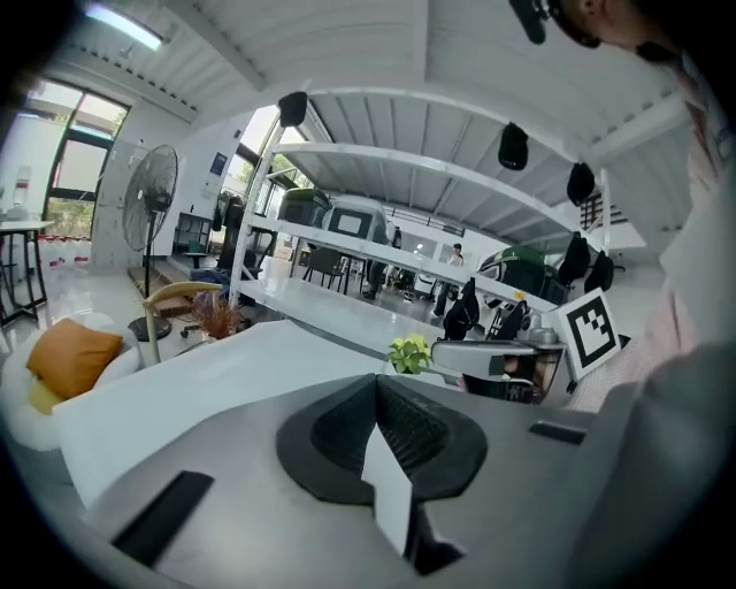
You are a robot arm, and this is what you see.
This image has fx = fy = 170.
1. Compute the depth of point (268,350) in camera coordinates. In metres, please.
0.416 metres
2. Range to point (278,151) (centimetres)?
70.3 centimetres
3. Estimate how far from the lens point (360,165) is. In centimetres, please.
79.4 centimetres
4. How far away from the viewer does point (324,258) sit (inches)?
81.9 inches
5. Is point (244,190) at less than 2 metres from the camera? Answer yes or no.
no
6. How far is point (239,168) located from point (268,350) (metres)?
5.015 metres
